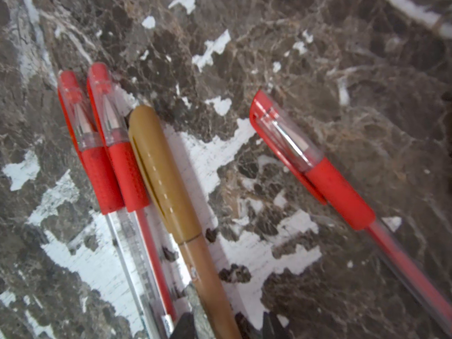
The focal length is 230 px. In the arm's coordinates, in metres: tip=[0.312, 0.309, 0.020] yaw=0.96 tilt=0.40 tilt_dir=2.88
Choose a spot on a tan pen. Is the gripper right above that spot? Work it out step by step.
Tan pen: at (209, 274)
Where the gripper would land: (240, 290)
Error right in the picture ≈ -0.013 m
Error up in the picture ≈ 0.009 m
Picture right, in the arm's axes = (cos(yaw), sin(yaw)) = (cos(0.96), sin(0.96)) = (0.574, 0.819)
Picture up, in the arm's axes = (-sin(yaw), cos(yaw)) = (-0.819, 0.574)
Move = error right × picture right + error up × picture up = -0.013 × (0.574, 0.819) + 0.009 × (-0.819, 0.574) = (-0.015, -0.005) m
Goal = tip + move = (0.312, 0.309) + (-0.015, -0.005) = (0.297, 0.304) m
Distance to move = √((-0.015)² + (-0.005)²) = 0.016 m
Lined up (within 0.02 m)? 0.016 < 0.02, so yes
